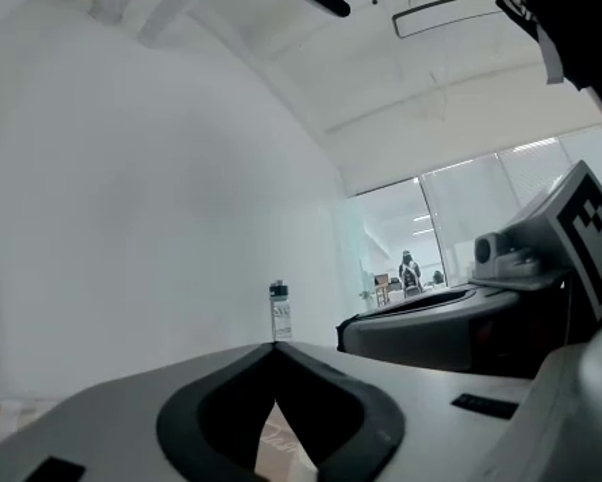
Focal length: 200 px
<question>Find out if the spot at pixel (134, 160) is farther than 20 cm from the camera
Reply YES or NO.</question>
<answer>YES</answer>
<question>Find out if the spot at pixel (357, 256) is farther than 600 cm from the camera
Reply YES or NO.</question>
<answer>NO</answer>
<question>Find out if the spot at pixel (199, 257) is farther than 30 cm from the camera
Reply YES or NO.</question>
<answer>YES</answer>
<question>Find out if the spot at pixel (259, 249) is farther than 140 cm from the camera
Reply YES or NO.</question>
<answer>NO</answer>
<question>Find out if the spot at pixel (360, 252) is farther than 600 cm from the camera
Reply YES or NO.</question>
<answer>NO</answer>
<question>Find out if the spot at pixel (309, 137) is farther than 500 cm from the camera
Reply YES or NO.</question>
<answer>NO</answer>
